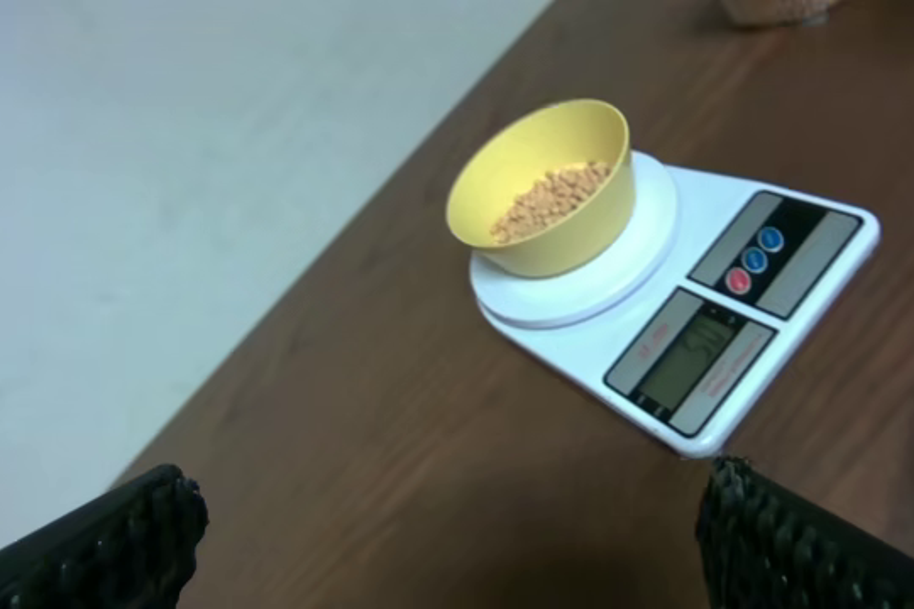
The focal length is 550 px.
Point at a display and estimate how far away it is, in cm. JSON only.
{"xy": [666, 386], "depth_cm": 26.6}
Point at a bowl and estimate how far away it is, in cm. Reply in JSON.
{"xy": [576, 132], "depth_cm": 35.3}
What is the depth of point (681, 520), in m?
0.241
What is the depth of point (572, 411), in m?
0.307
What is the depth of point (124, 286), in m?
0.520
